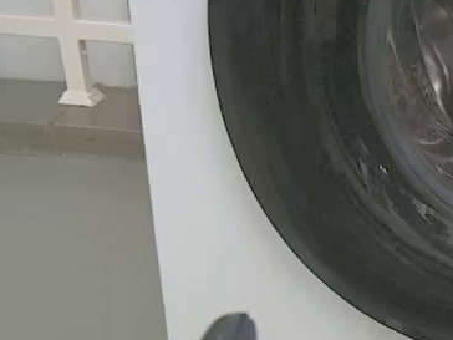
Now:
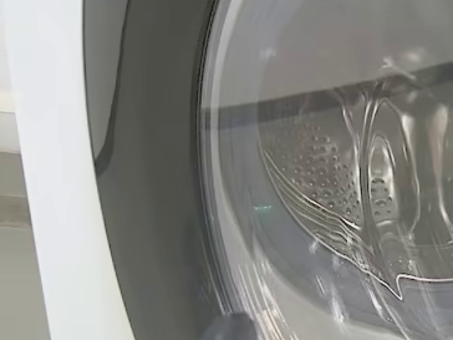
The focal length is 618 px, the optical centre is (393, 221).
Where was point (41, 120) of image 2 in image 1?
[156, 29]
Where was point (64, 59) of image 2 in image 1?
out of view
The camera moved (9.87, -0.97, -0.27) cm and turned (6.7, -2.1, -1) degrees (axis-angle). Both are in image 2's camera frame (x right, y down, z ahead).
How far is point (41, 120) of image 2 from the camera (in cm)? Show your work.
Match in image 1: (156, 29)
Lens distortion: too large to triangulate
Estimated depth ≈ 39.7 cm
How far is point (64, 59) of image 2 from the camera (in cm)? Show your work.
Match in image 1: out of view, so can't triangulate
Estimated depth ≈ 38.0 cm
